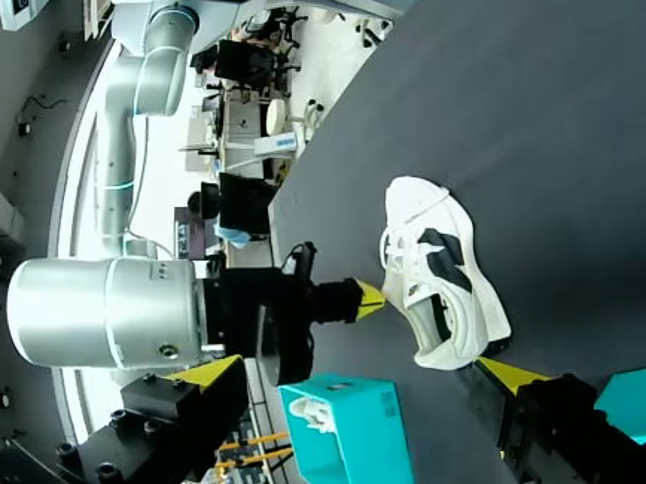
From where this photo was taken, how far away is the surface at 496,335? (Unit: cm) 33.6cm
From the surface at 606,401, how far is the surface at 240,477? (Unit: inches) 122.9in
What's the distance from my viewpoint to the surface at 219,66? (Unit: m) 2.727m
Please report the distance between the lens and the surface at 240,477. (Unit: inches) 89.2in
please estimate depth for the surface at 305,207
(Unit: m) 0.927m
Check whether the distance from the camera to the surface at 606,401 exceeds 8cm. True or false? true
